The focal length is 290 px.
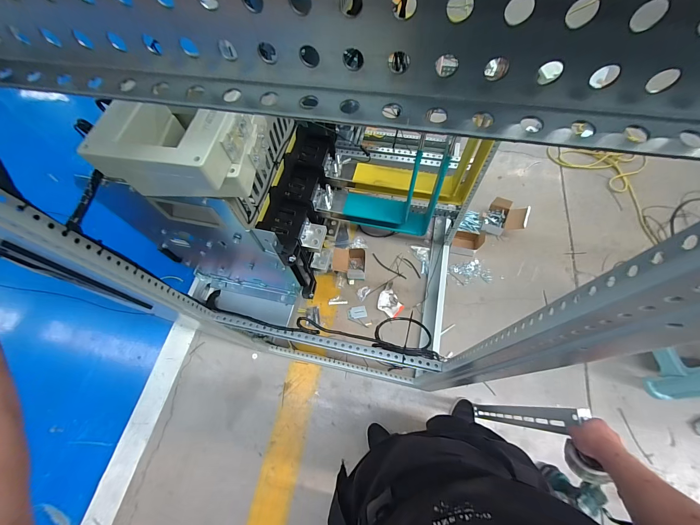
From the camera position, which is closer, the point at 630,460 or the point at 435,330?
the point at 630,460

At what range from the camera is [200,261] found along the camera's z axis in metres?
0.864

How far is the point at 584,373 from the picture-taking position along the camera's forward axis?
4.181 feet

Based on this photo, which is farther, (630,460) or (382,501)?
(630,460)

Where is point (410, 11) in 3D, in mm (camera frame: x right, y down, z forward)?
(22, -93, 109)

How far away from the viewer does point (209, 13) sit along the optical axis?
4.88 inches

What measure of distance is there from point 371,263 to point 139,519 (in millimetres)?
1362

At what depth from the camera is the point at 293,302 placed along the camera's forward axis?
2.688ft

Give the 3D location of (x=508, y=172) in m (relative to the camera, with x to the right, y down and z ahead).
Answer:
(0.956, -0.542, 1.775)

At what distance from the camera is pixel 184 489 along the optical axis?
1.110 metres

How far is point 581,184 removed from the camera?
67.49 inches

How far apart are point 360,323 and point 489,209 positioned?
3.117 ft

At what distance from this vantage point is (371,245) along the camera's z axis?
5.142 ft

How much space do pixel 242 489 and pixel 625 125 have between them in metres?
1.474

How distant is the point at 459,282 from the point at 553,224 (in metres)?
0.688

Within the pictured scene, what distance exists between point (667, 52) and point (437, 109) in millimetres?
78

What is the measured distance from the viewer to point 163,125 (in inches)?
17.27

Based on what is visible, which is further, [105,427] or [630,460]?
[105,427]

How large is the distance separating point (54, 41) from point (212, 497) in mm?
1428

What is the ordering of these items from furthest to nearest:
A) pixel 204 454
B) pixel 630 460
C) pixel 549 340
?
pixel 204 454, pixel 630 460, pixel 549 340

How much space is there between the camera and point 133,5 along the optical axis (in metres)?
0.130

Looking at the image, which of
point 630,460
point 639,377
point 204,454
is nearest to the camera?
point 630,460

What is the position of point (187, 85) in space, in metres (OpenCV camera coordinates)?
(-0.084, -0.091, 0.152)
